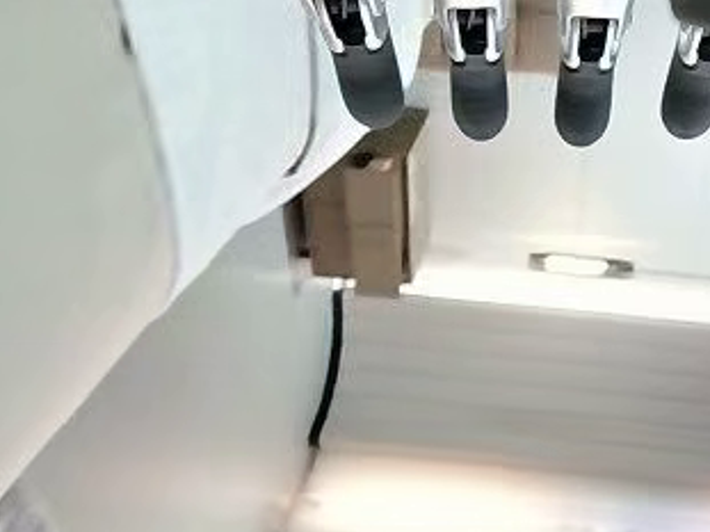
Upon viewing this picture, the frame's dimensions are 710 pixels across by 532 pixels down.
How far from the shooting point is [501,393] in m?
2.295

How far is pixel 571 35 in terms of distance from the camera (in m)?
0.164

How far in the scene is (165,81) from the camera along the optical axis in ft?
2.110

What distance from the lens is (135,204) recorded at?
2.053 feet

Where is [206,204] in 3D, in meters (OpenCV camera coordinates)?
(-0.137, -0.059, 0.740)

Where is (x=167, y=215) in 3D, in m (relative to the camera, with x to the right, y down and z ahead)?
(-0.156, -0.044, 0.677)

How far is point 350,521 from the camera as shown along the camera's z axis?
2.145m

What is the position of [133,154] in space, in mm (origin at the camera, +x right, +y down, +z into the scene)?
(-165, -87, 612)

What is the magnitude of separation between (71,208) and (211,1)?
25.2cm

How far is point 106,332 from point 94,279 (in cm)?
4.9

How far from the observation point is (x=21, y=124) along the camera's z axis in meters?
0.492

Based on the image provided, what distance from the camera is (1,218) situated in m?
0.488

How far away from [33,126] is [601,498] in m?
1.939

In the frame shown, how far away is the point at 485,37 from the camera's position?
0.565ft

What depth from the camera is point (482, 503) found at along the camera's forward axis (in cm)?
209.5
